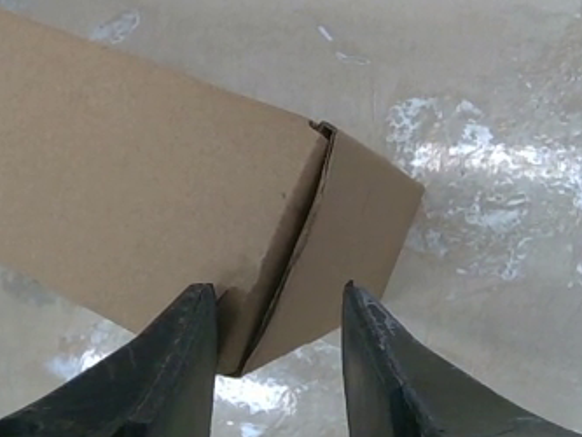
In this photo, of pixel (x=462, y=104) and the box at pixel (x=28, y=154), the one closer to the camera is the box at pixel (x=28, y=154).
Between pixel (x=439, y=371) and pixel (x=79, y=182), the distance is 0.102 m.
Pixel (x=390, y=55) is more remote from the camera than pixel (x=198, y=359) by 0.214 m.
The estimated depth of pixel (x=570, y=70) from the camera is 0.303 m.
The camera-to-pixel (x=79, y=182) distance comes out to 0.162 m.
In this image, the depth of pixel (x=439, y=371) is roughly 0.095 m.
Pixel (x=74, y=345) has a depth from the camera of 0.374 m.
